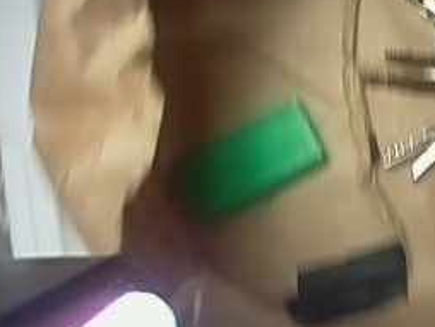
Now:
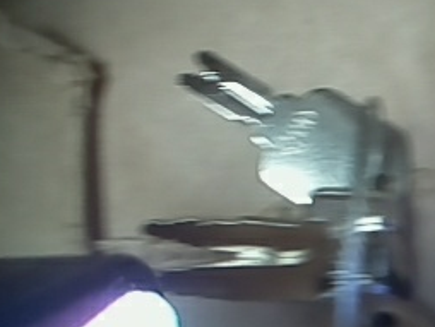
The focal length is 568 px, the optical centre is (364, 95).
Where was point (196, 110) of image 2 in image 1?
[406, 9]
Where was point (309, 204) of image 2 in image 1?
out of view
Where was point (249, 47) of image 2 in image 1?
out of view
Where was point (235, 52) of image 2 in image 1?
out of view
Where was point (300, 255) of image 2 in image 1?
out of view
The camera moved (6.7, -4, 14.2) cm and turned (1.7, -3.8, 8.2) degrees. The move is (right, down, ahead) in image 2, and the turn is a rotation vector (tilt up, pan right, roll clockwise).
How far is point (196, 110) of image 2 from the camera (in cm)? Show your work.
Match in image 1: (406, 9)
Lens distortion: small
Without the rotation = (406, 9) rotated by (-1.7, 3.8, -8.2) degrees = (432, 18)
Shift in x = 432 - 196 = 236 px
Pixels from centre = 432 - 364 = 68 px
Depth = (focal length * move right - pixels from centre * move ahead) / shift = (568 * 6.7 - 68 * 14.2) / 236 = (3805.6 - 965.6) / 236 = 2840 / 236 = 12.0 cm
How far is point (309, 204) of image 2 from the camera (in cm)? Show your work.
Match in image 1: out of view, so can't triangulate
Depth by eye: about 11.3 cm
